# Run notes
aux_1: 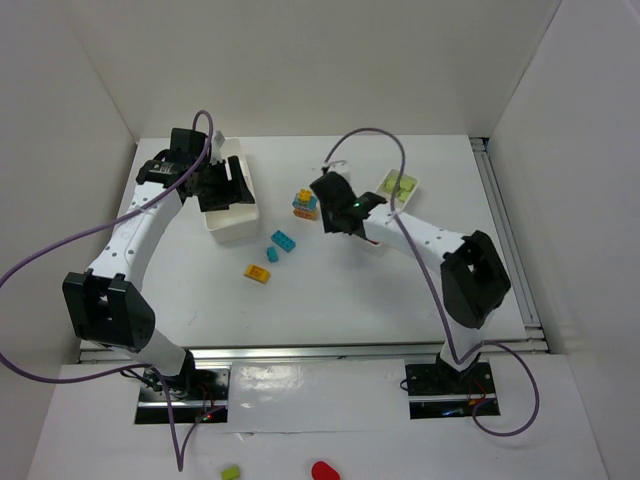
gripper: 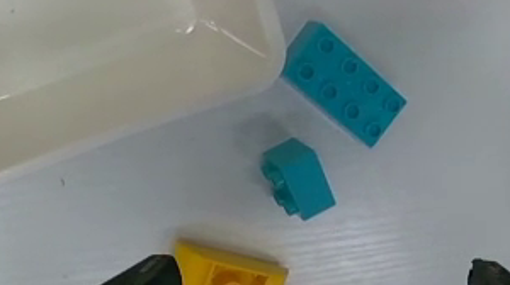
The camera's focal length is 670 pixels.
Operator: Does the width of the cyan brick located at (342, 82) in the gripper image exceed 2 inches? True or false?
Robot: False
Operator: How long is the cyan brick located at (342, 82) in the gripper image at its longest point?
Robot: 2.6 inches
